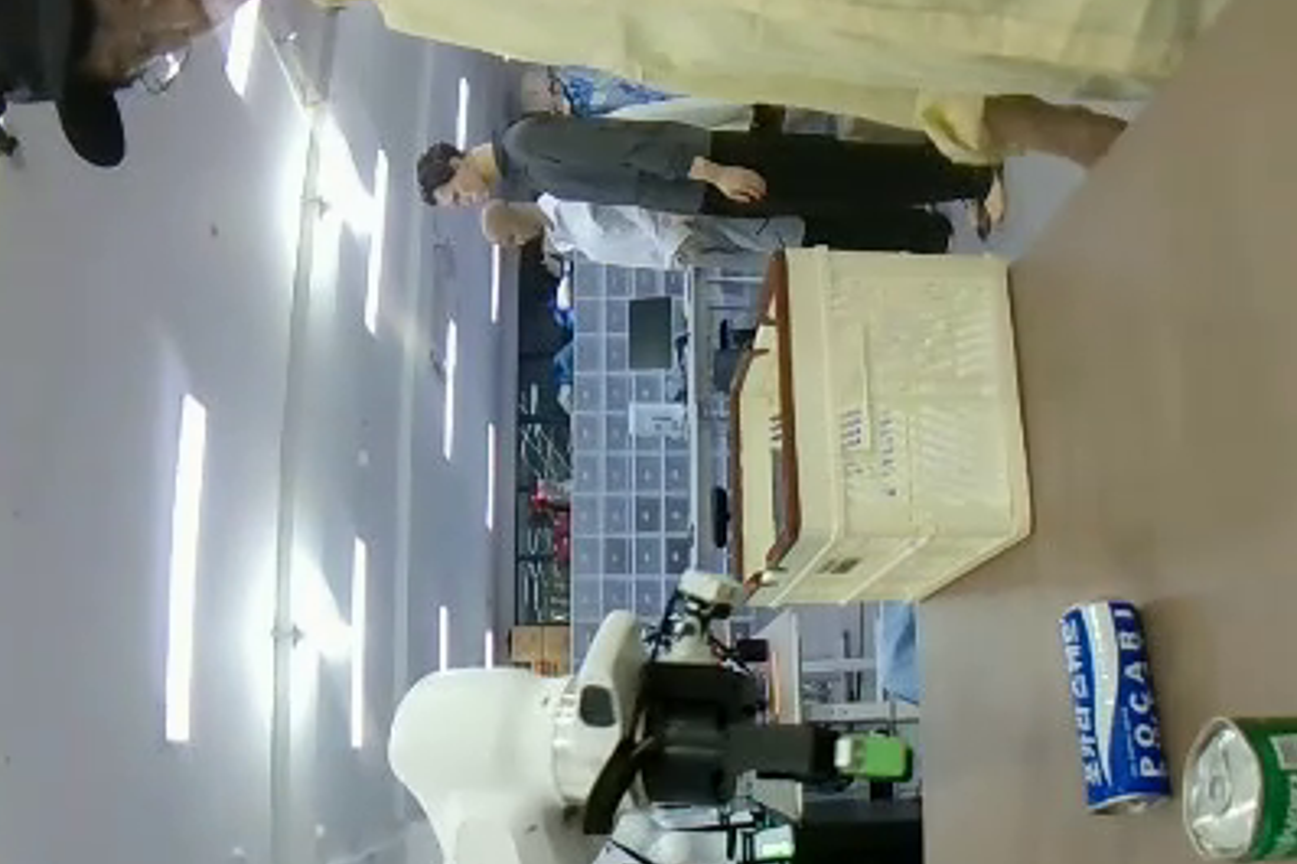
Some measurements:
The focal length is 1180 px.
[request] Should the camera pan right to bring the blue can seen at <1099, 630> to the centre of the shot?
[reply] Yes.
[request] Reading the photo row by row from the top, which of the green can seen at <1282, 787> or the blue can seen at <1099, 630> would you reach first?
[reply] The blue can.
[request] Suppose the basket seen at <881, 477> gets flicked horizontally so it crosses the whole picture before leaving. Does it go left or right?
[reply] Left.
